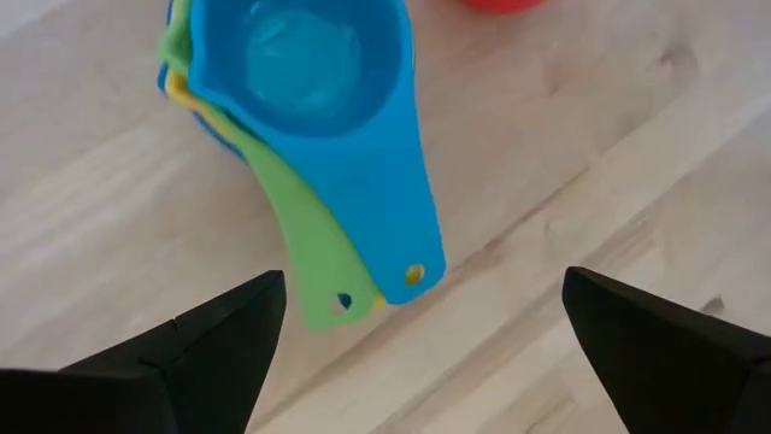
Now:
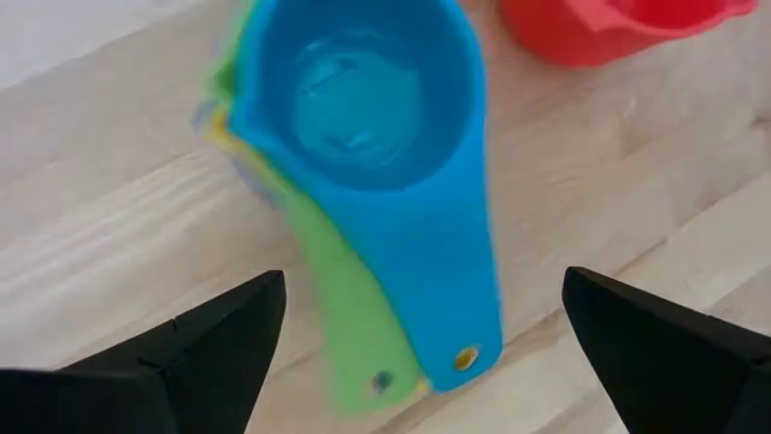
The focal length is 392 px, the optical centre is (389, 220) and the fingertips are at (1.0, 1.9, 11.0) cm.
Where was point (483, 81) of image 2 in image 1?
[410, 36]
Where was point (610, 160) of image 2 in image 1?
[538, 97]
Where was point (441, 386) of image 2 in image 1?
[396, 300]
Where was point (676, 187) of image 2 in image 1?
[597, 119]
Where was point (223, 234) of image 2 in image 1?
[194, 188]
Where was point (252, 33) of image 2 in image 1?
[197, 2]
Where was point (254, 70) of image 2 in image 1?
[203, 34]
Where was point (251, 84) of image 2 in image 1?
[202, 48]
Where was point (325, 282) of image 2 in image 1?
[290, 221]
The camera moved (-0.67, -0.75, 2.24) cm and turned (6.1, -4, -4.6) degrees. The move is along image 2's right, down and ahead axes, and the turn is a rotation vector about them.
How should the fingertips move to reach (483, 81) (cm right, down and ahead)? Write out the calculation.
In image 1: (410, 36)
Lens distortion: small
With the camera's turn undone = (410, 36) rotated by (-6.1, 4, 4.6) degrees = (449, 87)
Shift in x = 449 - 483 = -34 px
Pixels from centre = 449 - 389 = 60 px
Depth = (focal length * move right - pixels from centre * move ahead) / shift = (392 * (-0.67) - 60 * 2.24) / (-34) = (-262.64 - 134.4) / (-34) = -397.04 / (-34) = 11.7 cm
Right of the camera = (x - centre x) * depth / focal length = (483 - 389) * 11.7 / 392 = 2.8 cm
Down from the camera = (y - centre y) * depth / focal length = (81 - 220) * 11.7 / 392 = -4.1 cm
From the fingertips = (right, down, depth) - fingertips = (2.8, -4.1, 11.7) - (1.0, 1.9, 11.0) = (1.8, -6.0, 0.7) cm
Is that point where the fingertips would close? no
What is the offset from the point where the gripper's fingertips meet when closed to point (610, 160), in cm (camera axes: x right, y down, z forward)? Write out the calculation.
In image 1: (538, 97)
Lens distortion: small
With the camera's turn undone = (538, 97) rotated by (-6.1, 4, 4.6) degrees = (574, 152)
Shift in x = 574 - 610 = -36 px
Pixels from centre = 574 - 389 = 185 px
Depth = (focal length * move right - pixels from centre * move ahead) / shift = (392 * (-0.67) - 185 * 2.24) / (-36) = (-262.64 - 414.4) / (-36) = -677.04 / (-36) = 18.8 cm
Right of the camera = (x - centre x) * depth / focal length = (610 - 389) * 18.8 / 392 = 10.6 cm
Down from the camera = (y - centre y) * depth / focal length = (160 - 220) * 18.8 / 392 = -2.9 cm
From the fingertips = (right, down, depth) - fingertips = (10.6, -2.9, 18.8) - (1.0, 1.9, 11.0) = (9.6, -4.8, 7.8) cm
Is that point where the fingertips would close? no
